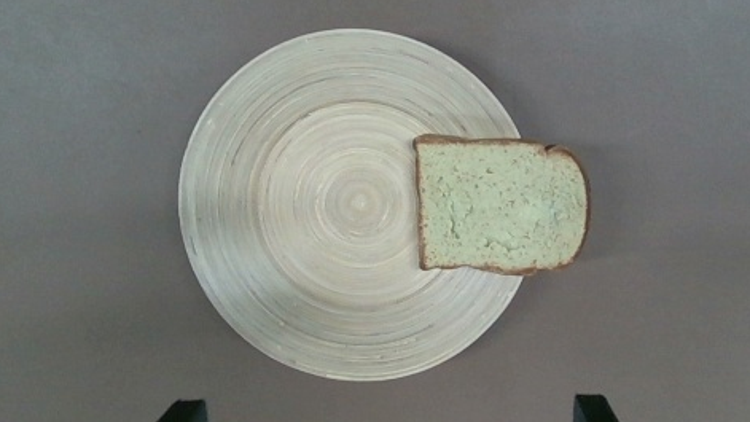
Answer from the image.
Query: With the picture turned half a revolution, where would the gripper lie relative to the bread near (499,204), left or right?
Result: right
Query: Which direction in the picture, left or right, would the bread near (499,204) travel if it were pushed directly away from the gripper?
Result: right
